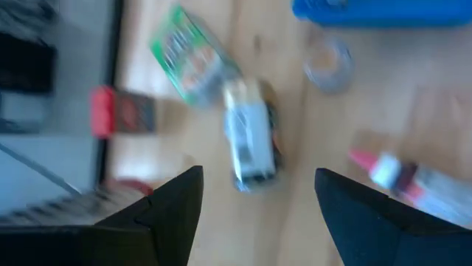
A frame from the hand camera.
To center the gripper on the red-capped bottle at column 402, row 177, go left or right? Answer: right
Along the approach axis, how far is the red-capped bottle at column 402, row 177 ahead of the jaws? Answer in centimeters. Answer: 8.4cm
